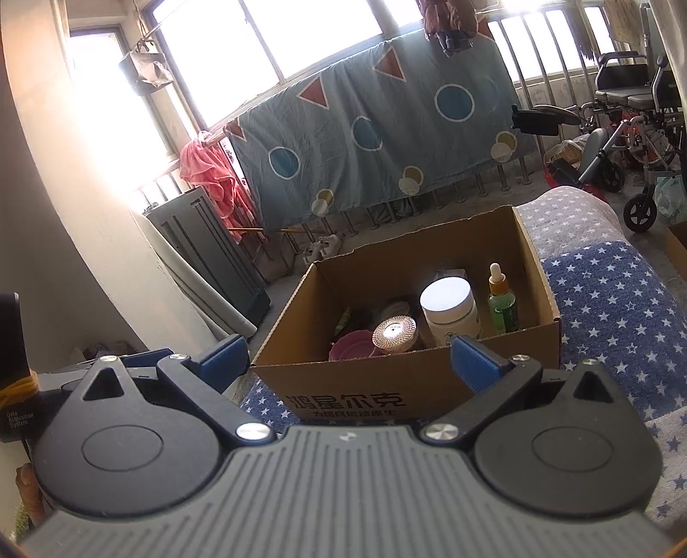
Which is nearer in depth, point (188, 101) or point (140, 204)? -> Point (140, 204).
Seen from the camera, which is farther off, point (83, 199) or point (200, 144)? -> Point (200, 144).
Give me the depth of point (345, 350). [meters] Round it. -> Approx. 0.5m.
Distance of point (606, 207) from the lens, in meters? Round it. -> Approx. 0.6m.
What distance is point (515, 99) from the camera at, in meters? Round it. -> Approx. 1.5m.
Let me check the distance from point (515, 99) to point (140, 204). [meters] Round it. -> Approx. 2.4m.
